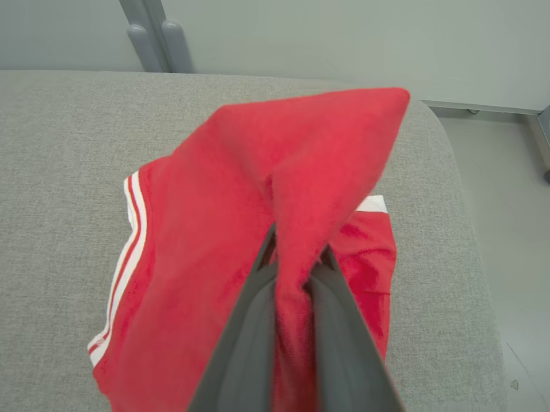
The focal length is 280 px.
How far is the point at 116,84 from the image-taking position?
0.959ft

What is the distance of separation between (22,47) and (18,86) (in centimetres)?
31.5

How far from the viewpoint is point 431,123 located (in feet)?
0.990

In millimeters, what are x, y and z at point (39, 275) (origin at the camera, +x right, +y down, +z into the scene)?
(-178, 53, 213)

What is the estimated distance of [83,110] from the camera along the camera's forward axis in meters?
0.273

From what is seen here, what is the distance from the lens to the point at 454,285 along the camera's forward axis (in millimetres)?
223

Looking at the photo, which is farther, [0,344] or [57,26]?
[57,26]

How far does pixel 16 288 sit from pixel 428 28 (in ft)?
2.074

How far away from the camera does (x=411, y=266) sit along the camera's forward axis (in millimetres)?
230

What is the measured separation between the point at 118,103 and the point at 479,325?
376 millimetres

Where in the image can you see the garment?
(238, 189)

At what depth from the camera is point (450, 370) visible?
0.199 metres

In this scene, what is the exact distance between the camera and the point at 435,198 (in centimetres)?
25.7

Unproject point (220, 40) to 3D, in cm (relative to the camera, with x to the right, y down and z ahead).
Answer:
(-9.5, -29.1, 49.0)

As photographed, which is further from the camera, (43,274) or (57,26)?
(57,26)

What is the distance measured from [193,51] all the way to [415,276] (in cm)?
51.6

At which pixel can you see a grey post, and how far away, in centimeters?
[149,34], 47.5 centimeters

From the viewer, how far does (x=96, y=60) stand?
1.703 feet
